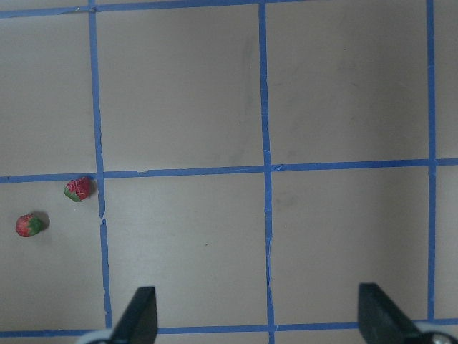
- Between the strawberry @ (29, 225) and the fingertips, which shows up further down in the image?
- The fingertips.
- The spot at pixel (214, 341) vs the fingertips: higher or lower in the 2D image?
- Lower.
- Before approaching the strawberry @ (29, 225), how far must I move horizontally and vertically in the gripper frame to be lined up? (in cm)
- 29.6 cm left; 4.7 cm down.
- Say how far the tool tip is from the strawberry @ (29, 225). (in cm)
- 42.2 cm.
